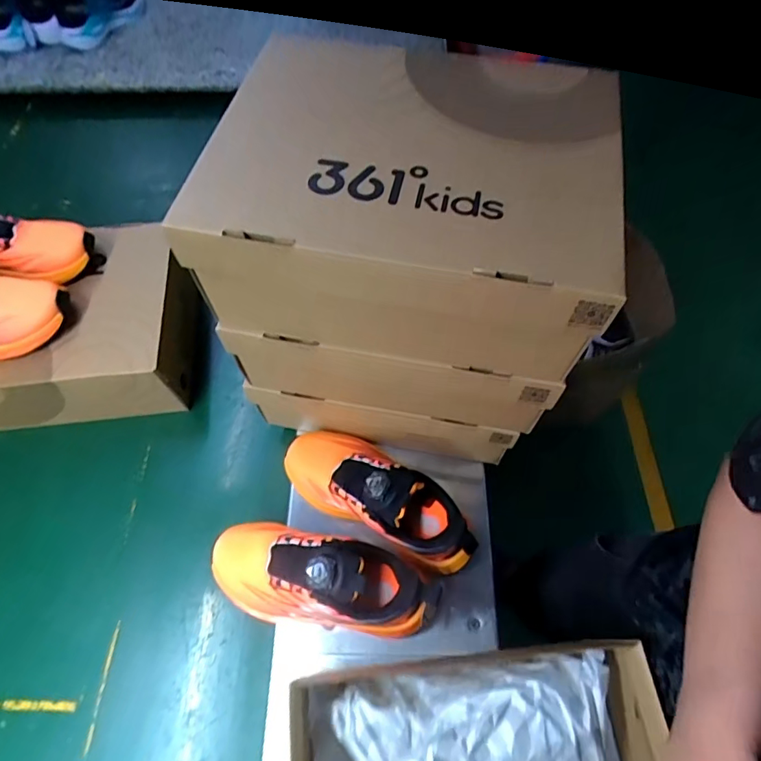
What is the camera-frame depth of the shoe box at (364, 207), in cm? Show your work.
Edges: (162, 221), (624, 219)
Actual size across the line of sight ~ 39.2 cm
Size in pixels = sqrt((624 - 162)**2 + (221 - 219)**2) = 462 px
Focal length ~ 490 px
Distance from the camera = focal length * actual size / size in pixels = 490 * 39.2 / 462 = 41.6 cm
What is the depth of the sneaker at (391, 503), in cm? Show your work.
Edges: (287, 448), (477, 545)
Actual size across the line of sight ~ 23.3 cm
Size in pixels = sqrt((477 - 287)**2 + (545 - 448)**2) = 213 px
Distance from the camera = focal length * actual size / size in pixels = 490 * 23.3 / 213 = 53.6 cm
